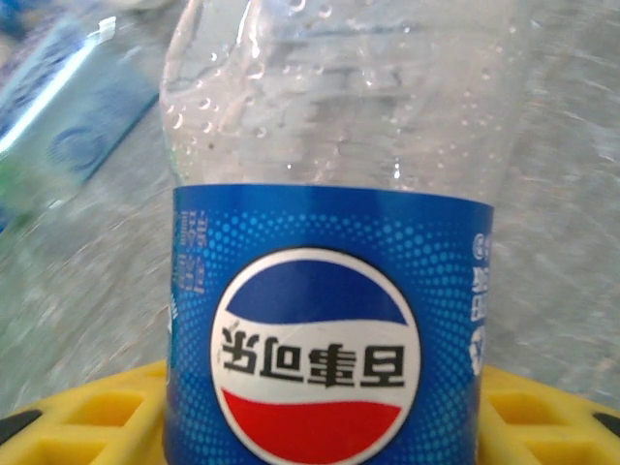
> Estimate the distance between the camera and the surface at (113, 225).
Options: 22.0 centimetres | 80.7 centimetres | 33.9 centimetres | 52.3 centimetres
22.0 centimetres
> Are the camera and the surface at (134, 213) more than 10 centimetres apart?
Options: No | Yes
Yes
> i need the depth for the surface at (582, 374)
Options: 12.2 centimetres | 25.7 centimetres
12.2 centimetres
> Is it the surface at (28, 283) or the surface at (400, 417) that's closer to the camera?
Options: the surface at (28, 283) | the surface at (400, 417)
the surface at (400, 417)
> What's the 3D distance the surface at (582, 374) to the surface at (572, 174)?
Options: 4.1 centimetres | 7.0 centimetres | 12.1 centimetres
7.0 centimetres
